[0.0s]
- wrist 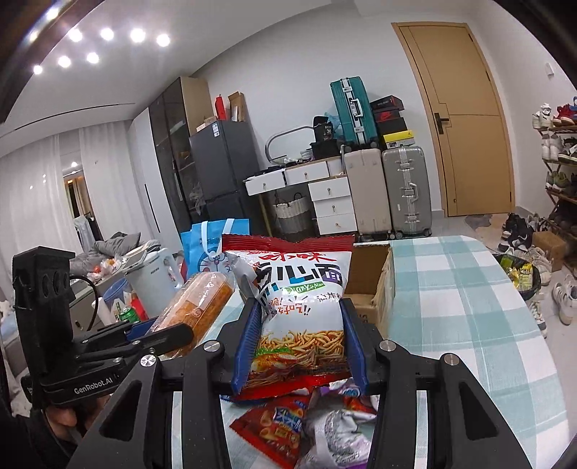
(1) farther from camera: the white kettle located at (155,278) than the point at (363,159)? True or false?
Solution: false
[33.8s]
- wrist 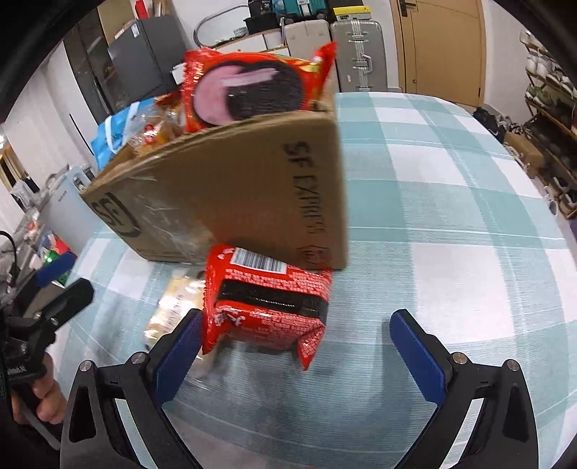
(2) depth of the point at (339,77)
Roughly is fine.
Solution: 1.4m
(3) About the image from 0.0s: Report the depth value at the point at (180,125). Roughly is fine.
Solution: 2.4m
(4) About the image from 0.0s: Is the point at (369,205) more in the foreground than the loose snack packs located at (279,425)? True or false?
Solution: false
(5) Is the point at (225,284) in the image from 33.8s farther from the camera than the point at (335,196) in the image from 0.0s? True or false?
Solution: false
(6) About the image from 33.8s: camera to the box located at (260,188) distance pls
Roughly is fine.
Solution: 0.1m
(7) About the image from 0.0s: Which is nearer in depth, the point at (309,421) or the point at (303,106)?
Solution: the point at (309,421)
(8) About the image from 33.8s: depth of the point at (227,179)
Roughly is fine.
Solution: 0.1m
